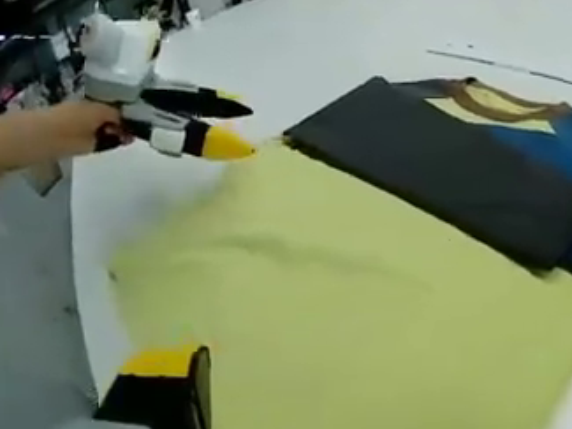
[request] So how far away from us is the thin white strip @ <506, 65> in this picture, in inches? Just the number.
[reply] 15.4
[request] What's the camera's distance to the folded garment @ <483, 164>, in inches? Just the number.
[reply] 10.3
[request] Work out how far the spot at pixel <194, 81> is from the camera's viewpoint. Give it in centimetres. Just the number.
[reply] 76.6
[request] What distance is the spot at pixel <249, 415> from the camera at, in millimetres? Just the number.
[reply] 192
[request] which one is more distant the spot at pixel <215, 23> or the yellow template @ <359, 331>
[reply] spot at pixel <215, 23>
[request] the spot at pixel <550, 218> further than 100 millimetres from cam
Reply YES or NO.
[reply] YES
